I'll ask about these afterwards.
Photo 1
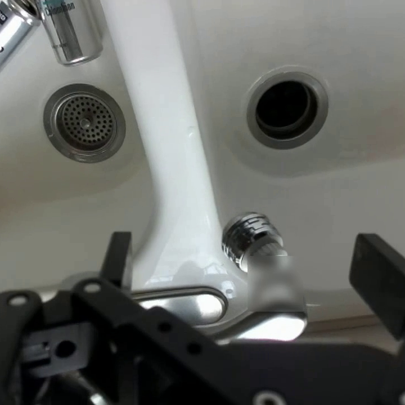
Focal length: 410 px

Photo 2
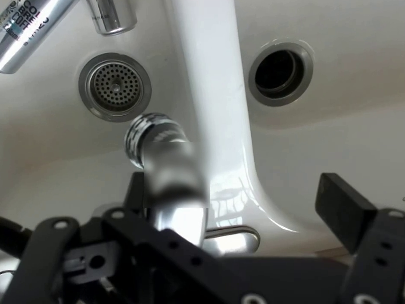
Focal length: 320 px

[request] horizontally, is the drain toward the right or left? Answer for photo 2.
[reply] Left.
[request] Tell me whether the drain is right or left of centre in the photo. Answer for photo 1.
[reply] Left.
